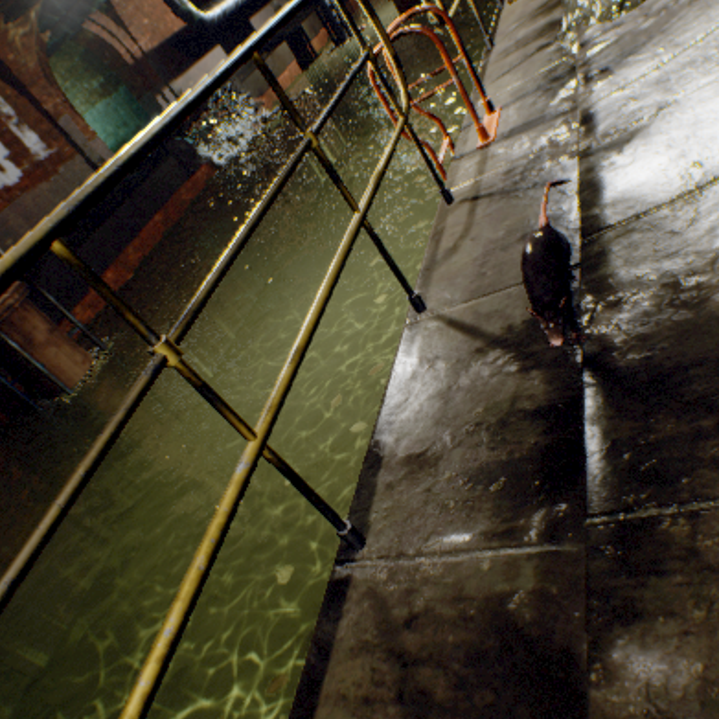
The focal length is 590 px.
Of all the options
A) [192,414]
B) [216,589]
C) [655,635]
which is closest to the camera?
[655,635]

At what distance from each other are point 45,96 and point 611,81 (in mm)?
16301

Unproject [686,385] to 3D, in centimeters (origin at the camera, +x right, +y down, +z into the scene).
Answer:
(85, 7, 154)

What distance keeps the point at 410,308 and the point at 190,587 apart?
6.04 feet

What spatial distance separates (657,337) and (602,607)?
82cm

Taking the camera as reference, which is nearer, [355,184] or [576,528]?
[576,528]

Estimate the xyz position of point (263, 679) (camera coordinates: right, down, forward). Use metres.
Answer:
(-1.42, 4.77, 8.53)

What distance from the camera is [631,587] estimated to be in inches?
49.4

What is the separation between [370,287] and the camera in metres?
16.0

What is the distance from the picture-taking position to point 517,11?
583 centimetres

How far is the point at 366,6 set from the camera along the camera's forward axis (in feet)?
10.4

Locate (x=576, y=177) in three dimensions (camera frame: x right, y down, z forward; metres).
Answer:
(1.05, -0.87, 2.90)

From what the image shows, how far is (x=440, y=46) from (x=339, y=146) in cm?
2123

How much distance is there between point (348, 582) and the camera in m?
1.85

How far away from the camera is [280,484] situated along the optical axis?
1164 cm

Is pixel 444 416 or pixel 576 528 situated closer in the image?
pixel 576 528

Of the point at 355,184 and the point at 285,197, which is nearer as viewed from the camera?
the point at 285,197

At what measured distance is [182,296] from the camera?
14773mm

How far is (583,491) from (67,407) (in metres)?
10.1

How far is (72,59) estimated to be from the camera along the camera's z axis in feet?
63.5

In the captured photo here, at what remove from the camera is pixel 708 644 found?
1.10 metres

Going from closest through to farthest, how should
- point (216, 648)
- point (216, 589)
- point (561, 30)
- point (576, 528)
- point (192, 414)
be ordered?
point (576, 528) → point (561, 30) → point (216, 648) → point (216, 589) → point (192, 414)

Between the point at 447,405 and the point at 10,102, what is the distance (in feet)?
55.2
